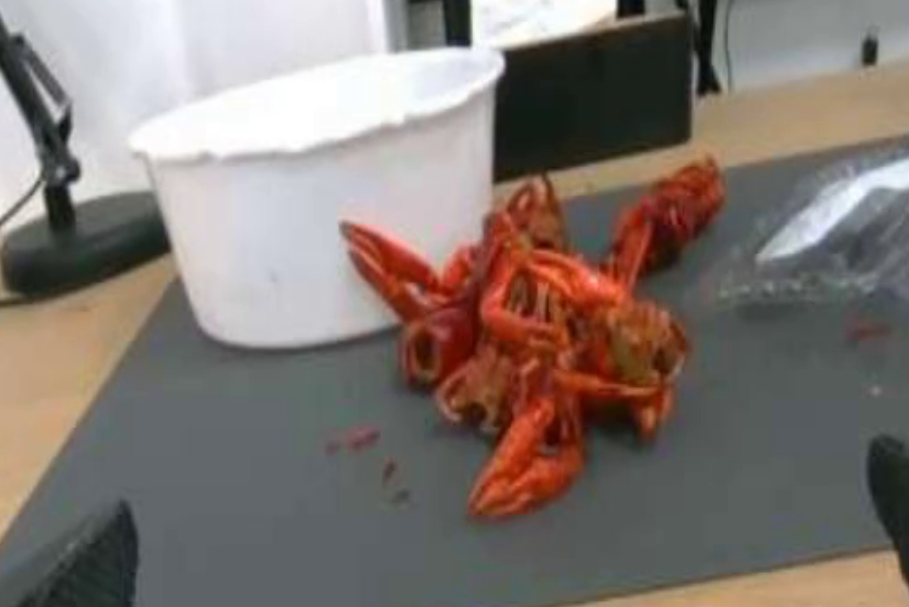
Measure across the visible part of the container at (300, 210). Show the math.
True size ≈ 17.9 cm
Edges: (173, 245), (491, 159)
Size in the image = √((491 − 173)² + (245 − 159)²) = 329 px
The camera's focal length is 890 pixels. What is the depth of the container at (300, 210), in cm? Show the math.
Depth = focal length × true size / size in the image = 890 × 17.9 / 329 = 48.4 cm
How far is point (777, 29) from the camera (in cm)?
291.2
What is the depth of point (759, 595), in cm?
27.1
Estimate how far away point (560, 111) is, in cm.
70.4
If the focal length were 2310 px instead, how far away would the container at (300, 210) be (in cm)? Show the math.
Depth = focal length × true size / size in the image = 2310 × 17.9 / 329 = 125.7 cm
